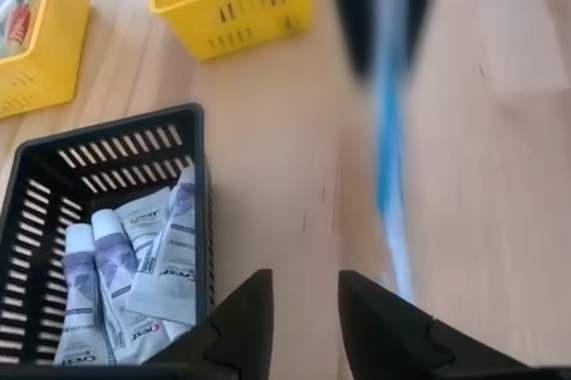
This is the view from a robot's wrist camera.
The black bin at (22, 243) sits 17 cm from the gripper's fingertips.
